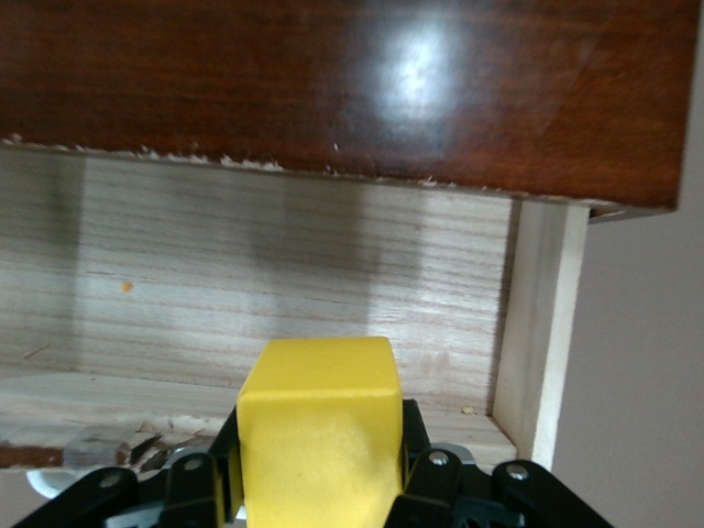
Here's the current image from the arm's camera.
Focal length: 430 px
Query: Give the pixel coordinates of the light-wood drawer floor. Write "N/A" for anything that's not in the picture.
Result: 275,286
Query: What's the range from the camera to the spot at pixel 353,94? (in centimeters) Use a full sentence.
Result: The estimated depth of the spot at pixel 353,94 from the camera is 14.7 cm.
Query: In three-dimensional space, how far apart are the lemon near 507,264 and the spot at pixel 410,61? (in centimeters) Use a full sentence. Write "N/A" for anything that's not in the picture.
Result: N/A
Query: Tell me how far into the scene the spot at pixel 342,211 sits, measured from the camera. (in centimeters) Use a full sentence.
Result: The picture puts the spot at pixel 342,211 at a depth of 23.7 cm.
